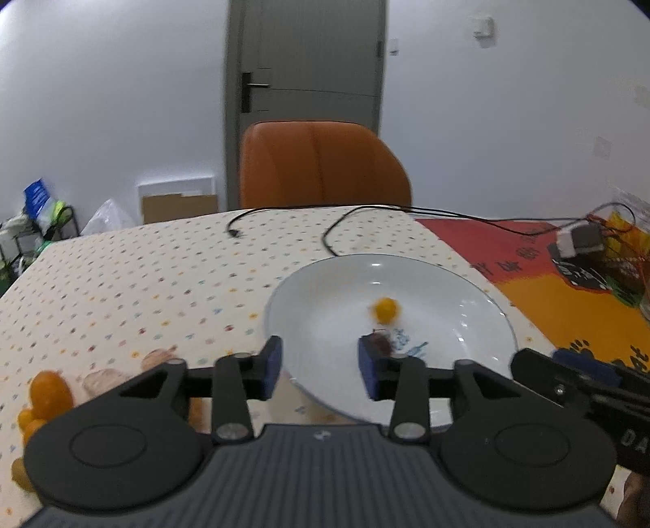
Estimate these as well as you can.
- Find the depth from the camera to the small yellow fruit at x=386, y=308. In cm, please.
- About 27.0 cm.
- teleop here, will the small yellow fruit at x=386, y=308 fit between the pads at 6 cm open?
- Yes.
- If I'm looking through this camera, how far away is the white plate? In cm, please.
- About 27.9 cm.
